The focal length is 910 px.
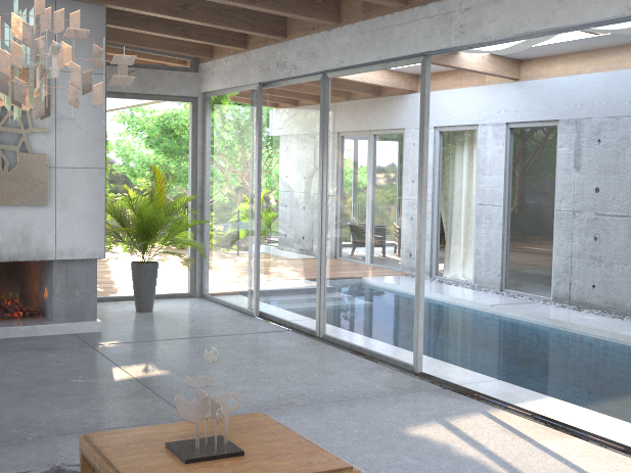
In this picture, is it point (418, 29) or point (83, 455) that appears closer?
point (83, 455)

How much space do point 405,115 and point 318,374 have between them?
2.38 metres

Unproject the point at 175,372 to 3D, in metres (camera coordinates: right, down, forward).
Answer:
(-1.19, 1.15, 7.76)

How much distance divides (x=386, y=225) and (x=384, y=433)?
2.66 metres

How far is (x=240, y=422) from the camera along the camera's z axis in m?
4.99

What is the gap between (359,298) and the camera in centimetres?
872

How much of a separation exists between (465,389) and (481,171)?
22.6 feet

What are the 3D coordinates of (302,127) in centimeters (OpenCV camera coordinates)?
(-14, -118, 975)

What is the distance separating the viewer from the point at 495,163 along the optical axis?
13.3m

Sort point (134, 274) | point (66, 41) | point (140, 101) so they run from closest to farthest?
point (66, 41) → point (134, 274) → point (140, 101)

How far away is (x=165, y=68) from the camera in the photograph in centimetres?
1188

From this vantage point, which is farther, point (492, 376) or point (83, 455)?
point (492, 376)

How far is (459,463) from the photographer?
542 cm

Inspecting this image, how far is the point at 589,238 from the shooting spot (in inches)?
458

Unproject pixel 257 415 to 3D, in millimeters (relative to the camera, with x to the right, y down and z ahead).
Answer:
(-327, 1010, 5138)

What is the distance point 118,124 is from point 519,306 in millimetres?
5697

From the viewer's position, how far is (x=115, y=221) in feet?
38.6

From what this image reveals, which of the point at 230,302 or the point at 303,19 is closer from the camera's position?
the point at 303,19

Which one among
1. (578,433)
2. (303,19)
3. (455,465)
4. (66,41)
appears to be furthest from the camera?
(66,41)

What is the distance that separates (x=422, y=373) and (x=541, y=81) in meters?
6.08

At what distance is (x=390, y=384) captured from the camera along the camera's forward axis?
7415mm

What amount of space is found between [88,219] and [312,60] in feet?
9.27

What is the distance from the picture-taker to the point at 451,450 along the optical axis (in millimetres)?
5683
